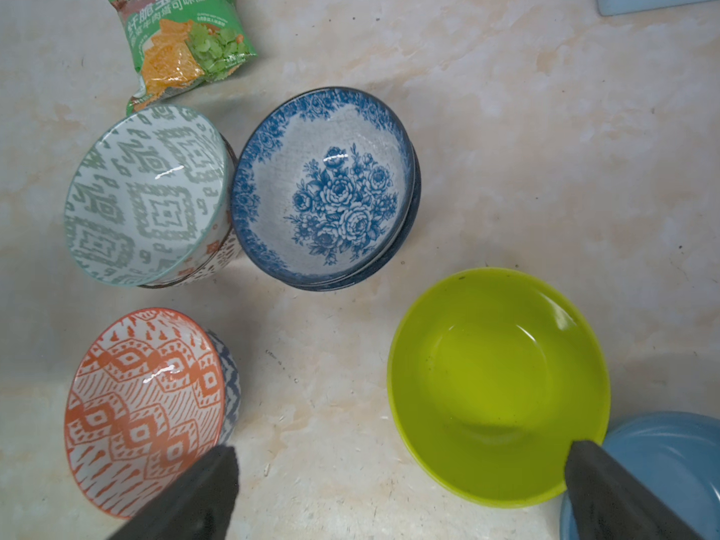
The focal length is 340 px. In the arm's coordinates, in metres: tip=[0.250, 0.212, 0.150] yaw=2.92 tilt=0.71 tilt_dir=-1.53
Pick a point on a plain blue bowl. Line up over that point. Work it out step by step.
Plain blue bowl: pixel (711, 475)
Going straight down, the gripper lands at: (441, 384)
Offset right in the picture ≈ 0.144 m
Offset up in the picture ≈ -0.038 m
Picture right, in the arm's axes = (cos(yaw), sin(yaw)) = (cos(2.92), sin(2.92)) = (-0.976, 0.220)
Picture up, in the arm's axes = (-sin(yaw), cos(yaw)) = (-0.220, -0.976)
Move = offset right · picture right + offset up · picture up = 0.144 · (-0.976, 0.220) + (-0.038) · (-0.220, -0.976) = (-0.132, 0.069) m
New position = tip + move = (0.250, 0.212) + (-0.132, 0.069) = (0.118, 0.281) m
Distance to move = √((-0.132)² + 0.069²) = 0.149 m
Lined up to begin with (within 0.02 m)? 0.149 ≥ 0.02, so no
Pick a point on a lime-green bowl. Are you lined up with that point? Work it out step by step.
Lime-green bowl: pixel (495, 385)
Going straight down, the gripper lands at: (441, 384)
Offset right in the picture ≈ 0.034 m
Offset up in the picture ≈ 0.000 m
Picture right, in the arm's axes = (cos(yaw), sin(yaw)) = (cos(2.92), sin(2.92)) = (-0.976, 0.220)
Picture up, in the arm's axes = (-sin(yaw), cos(yaw)) = (-0.220, -0.976)
Move = offset right · picture right + offset up · picture up = 0.034 · (-0.976, 0.220) + 0.000 · (-0.220, -0.976) = (-0.033, 0.007) m
New position = tip + move = (0.250, 0.212) + (-0.033, 0.007) = (0.217, 0.219) m
Distance to move = √((-0.033)² + 0.007²) = 0.034 m
Lined up (within 0.02 m)? 0.034 ≥ 0.02, so no
